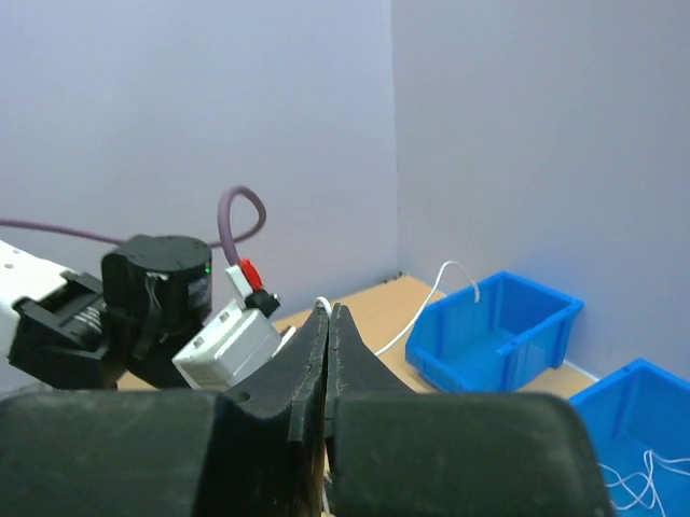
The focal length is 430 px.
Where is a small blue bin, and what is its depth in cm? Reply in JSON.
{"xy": [497, 360], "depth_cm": 55.9}
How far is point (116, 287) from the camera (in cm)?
28.7
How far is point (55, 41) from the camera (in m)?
0.58
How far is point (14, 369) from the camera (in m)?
0.70
